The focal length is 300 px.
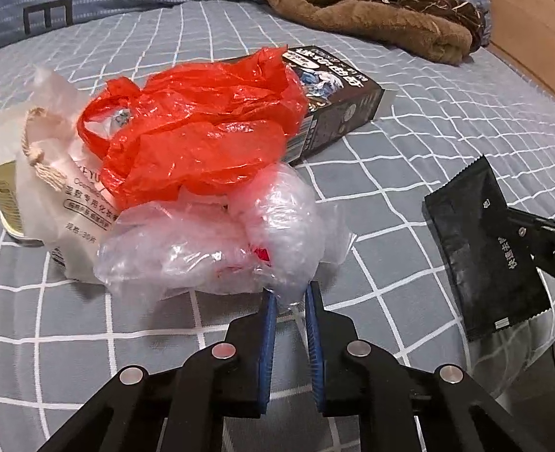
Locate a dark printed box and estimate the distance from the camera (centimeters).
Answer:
(340, 99), 20.7 centimeters

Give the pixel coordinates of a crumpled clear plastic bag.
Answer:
(219, 244)

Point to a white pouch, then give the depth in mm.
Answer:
(69, 206), 117 mm

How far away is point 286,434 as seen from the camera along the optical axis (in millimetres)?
113

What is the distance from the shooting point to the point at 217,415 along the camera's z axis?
59 mm

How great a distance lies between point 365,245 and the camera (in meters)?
0.180

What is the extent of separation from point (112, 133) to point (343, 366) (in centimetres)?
14.8

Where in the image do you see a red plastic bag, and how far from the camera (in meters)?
(195,138), 0.120 meters

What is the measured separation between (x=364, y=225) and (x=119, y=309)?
158 mm

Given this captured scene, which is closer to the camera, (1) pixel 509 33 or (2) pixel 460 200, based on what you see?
(2) pixel 460 200

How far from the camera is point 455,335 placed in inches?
5.92

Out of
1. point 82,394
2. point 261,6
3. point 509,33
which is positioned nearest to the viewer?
point 82,394

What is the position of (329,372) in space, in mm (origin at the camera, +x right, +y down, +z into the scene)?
(13, 38, 71)

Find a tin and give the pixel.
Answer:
[1,181]

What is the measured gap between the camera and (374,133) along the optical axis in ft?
0.883

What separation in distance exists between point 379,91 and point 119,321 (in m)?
0.275

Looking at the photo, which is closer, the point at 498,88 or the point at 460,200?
the point at 460,200

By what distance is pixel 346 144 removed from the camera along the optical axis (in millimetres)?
251

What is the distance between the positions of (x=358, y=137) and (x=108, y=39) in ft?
1.570

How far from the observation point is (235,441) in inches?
4.29

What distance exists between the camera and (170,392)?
2.59 inches

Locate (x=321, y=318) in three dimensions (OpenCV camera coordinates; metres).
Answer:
(0.014, 0.030, 0.092)
